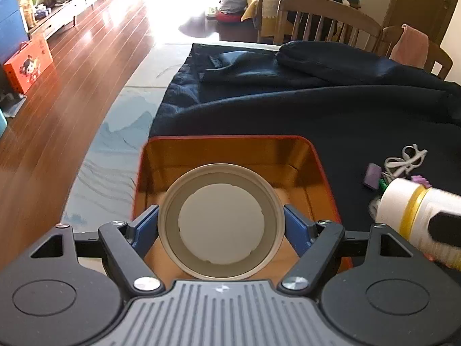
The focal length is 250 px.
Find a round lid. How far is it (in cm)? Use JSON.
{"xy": [221, 217], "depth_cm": 14.0}
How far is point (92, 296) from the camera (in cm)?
5.1
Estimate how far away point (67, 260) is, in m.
0.064
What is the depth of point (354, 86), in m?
0.365
